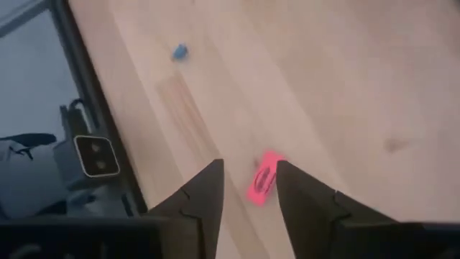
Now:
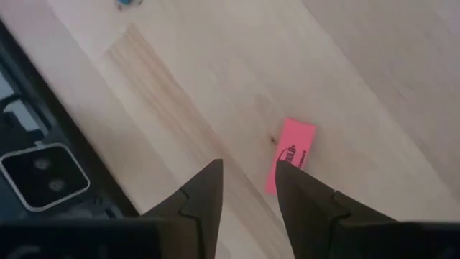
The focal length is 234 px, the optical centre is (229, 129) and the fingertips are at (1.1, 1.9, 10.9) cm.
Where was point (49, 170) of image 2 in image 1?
[99, 153]
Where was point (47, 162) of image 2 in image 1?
[98, 147]
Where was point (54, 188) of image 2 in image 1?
[100, 166]
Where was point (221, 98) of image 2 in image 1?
[226, 128]
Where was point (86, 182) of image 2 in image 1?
[117, 169]
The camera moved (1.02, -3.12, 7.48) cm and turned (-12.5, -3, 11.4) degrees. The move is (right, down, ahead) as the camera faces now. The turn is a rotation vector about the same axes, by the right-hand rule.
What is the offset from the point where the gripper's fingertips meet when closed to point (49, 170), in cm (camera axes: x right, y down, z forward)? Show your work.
Same point in image 1: (99, 153)
Lens distortion: small
Corrected for the turn = (99, 153) rotated by (12.5, 3, -11.4) degrees = (118, 125)
Parallax in x = 118 - 49 = 69 px
Pixels from centre = 118 - 229 = -111 px
Depth = (focal length * move right - pixels from centre * move ahead) / parallax = (234 * 1.02 - (-111) * 7.48) / 69 = (238.68 - (-830.28)) / 69 = 1068.96 / 69 = 15.5 cm
Right of the camera = (x - centre x) * depth / focal length = (49 - 229) * 15.5 / 234 = -11.9 cm
Down from the camera = (y - centre y) * depth / focal length = (170 - 129) * 15.5 / 234 = 2.7 cm
Offset = (right, down, depth) - fingertips = (-11.9, 2.7, 15.5) - (1.1, 1.9, 10.9) = (-13.0, 0.8, 4.6) cm
Would closing now pinch that exact spot? no
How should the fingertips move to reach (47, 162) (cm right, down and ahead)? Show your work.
Same point in image 1: (98, 147)
Lens distortion: small
Corrected for the turn = (98, 147) rotated by (12.5, 3, -11.4) degrees = (115, 120)
Parallax in x = 115 - 47 = 68 px
Pixels from centre = 115 - 229 = -114 px
Depth = (focal length * move right - pixels from centre * move ahead) / parallax = (234 * 1.02 - (-114) * 7.48) / 68 = (238.68 - (-852.72)) / 68 = 1091.4 / 68 = 16.1 cm
Right of the camera ~ -12.7 cm
Down from the camera ~ 2.3 cm
Offset = (right, down, depth) - fingertips = (-12.7, 2.3, 16.1) - (1.1, 1.9, 10.9) = (-13.8, 0.4, 5.2) cm
Would closing now pinch that exact spot? no
